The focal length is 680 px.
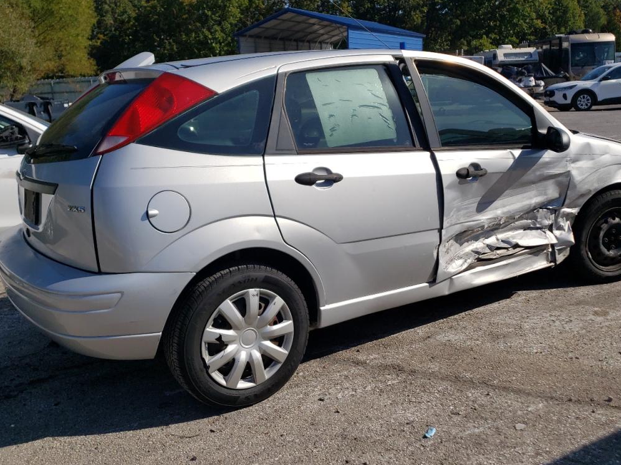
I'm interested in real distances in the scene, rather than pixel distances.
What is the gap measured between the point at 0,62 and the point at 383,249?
88.0ft

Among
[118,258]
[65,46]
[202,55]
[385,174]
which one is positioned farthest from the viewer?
[202,55]

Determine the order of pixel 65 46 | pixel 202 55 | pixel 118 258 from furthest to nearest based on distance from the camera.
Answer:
pixel 202 55, pixel 65 46, pixel 118 258

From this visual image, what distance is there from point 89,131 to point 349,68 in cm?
149

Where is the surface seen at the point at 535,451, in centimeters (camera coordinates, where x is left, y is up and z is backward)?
(-100, -97, -302)

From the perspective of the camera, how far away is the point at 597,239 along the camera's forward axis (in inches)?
195

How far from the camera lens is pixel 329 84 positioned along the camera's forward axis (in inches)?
151

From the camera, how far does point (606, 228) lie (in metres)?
4.94

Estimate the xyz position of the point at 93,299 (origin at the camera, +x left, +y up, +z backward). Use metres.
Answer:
(1.00, -0.31, -3.14)

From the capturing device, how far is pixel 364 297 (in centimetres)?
386

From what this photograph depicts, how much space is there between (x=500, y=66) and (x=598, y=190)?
33.2 metres

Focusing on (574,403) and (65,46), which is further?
(65,46)

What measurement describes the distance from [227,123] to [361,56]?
3.39 ft

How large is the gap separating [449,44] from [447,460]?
65.8 metres

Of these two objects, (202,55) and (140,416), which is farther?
(202,55)

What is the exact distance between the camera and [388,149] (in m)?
3.89

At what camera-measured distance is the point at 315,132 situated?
3.68 m

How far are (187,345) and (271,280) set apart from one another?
0.52 meters

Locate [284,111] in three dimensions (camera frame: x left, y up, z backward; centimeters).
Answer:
(14, 64, -360)

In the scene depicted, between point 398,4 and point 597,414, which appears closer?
point 597,414

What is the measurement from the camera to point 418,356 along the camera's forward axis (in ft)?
13.2

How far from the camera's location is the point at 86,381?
396 cm

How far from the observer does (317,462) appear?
9.92ft
